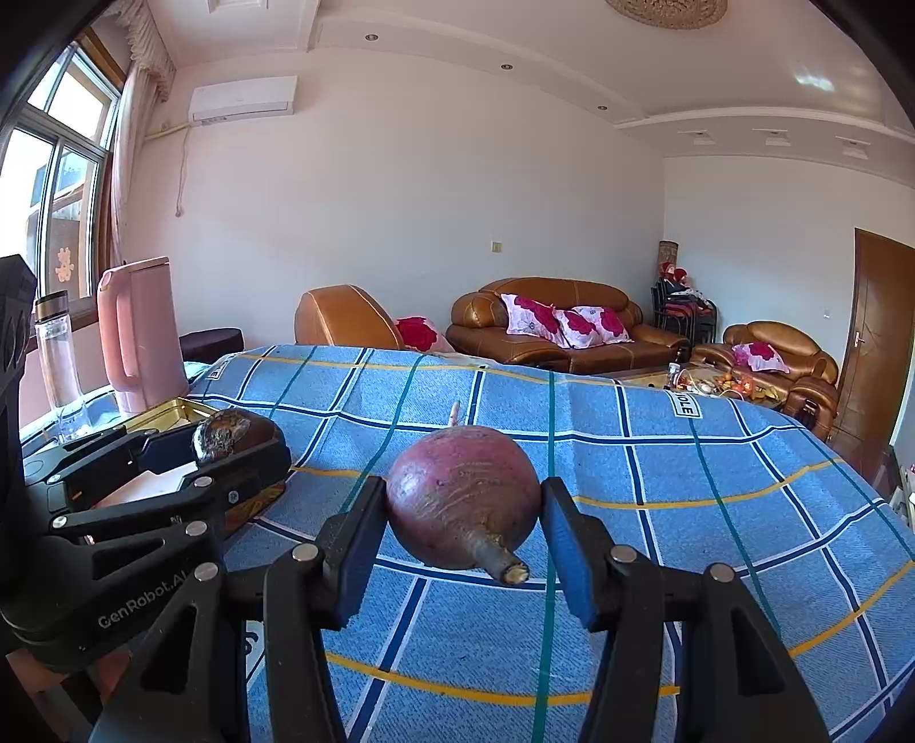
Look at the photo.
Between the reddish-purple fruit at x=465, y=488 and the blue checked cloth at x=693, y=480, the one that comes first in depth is the reddish-purple fruit.
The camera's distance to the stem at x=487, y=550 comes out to 8.7 cm.
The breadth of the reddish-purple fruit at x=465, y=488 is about 4.8 cm.
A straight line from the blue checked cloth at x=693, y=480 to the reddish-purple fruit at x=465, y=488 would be 26.6 cm long.
